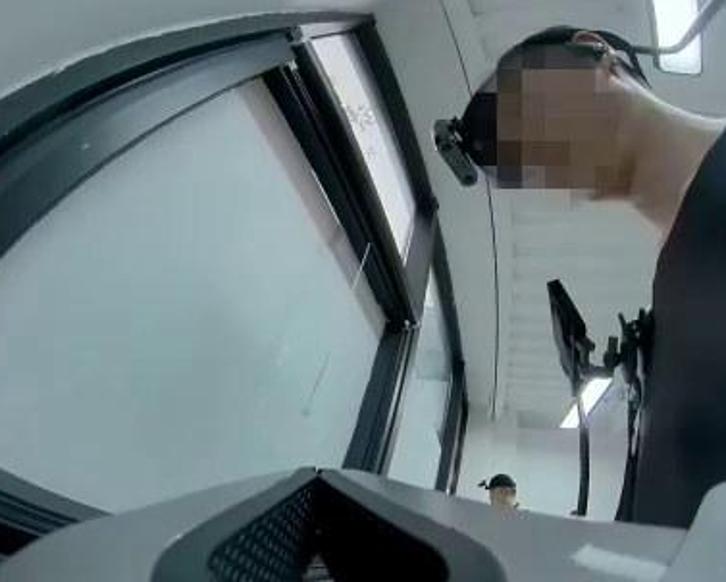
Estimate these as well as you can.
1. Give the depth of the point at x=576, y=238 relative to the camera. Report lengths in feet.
The z-distance from the camera to the point at x=576, y=238 is 5.7 feet.
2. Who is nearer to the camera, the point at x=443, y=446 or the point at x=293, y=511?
The nearer to the camera, of the point at x=443, y=446 and the point at x=293, y=511, is the point at x=293, y=511.
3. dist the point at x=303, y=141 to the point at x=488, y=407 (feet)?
The segment joining the point at x=303, y=141 and the point at x=488, y=407 has a length of 13.1 feet.
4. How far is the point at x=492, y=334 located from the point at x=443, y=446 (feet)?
distance from the point at x=492, y=334 to the point at x=443, y=446 is roughly 4.0 feet
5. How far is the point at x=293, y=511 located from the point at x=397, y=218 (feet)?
A straight line from the point at x=293, y=511 to the point at x=397, y=218 would be 4.8 feet long.
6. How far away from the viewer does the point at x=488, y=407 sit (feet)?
The camera's distance to the point at x=488, y=407 comes out to 11.9 feet.
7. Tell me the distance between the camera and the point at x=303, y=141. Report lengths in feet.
Relative to the camera, the point at x=303, y=141 sits at a depth of 2.0 feet.
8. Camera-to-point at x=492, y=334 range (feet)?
In camera coordinates, the point at x=492, y=334 has a depth of 8.4 feet.
